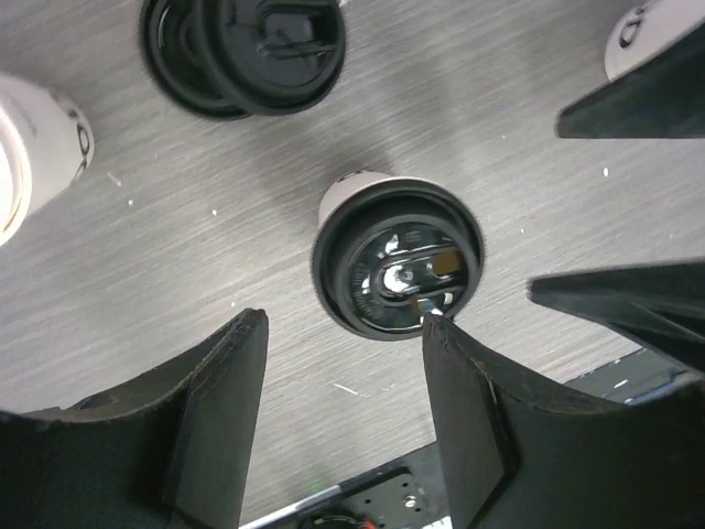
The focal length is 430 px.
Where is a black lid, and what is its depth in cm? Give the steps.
Position in the image: (272, 54)
Endpoints: (203, 57), (343, 57)
Size in the image = 343 − 203 = 140 px
True size ≈ 7.7 cm
Distance from the camera = focal length × true size ÷ size in the image = 430 × 7.7 ÷ 140 = 23.6 cm
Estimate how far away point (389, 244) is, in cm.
20.0
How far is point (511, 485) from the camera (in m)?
0.070
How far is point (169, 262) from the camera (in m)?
0.315
